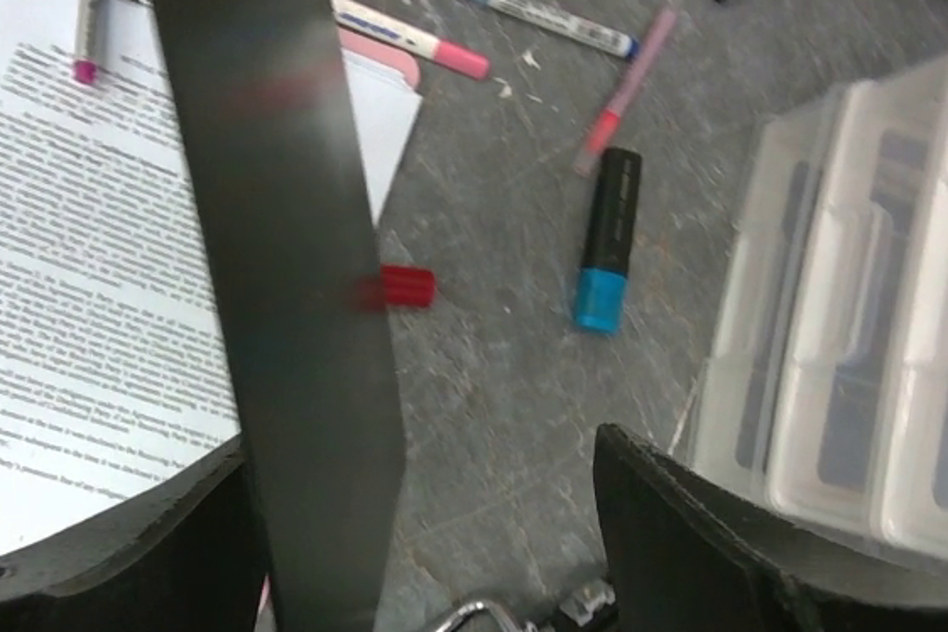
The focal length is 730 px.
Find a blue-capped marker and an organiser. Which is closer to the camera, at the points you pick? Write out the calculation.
Blue-capped marker: at (619, 168), depth ≈ 41.3 cm
Organiser: at (833, 370), depth ≈ 35.7 cm
Depths: 35.7 < 41.3
Closer to the camera: organiser
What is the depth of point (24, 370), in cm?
34.0
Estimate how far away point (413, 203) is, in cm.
39.5
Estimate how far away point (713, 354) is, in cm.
43.9
